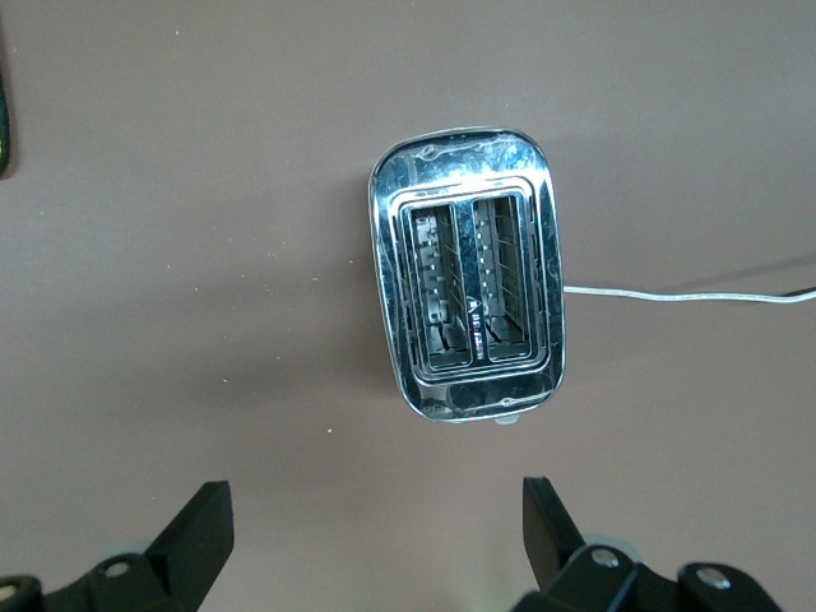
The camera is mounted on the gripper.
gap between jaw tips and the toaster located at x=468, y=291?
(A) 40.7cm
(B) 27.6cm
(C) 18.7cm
B
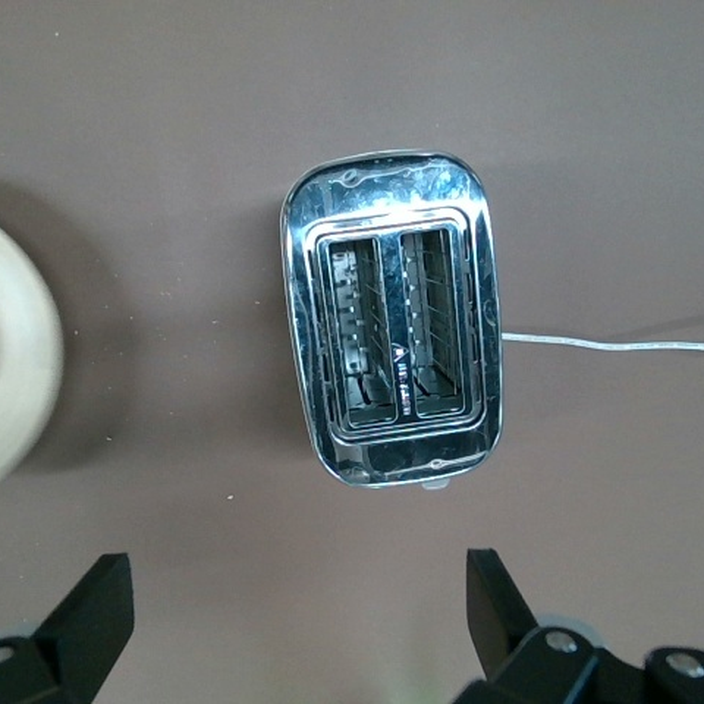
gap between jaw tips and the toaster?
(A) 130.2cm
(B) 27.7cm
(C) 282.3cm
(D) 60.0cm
B
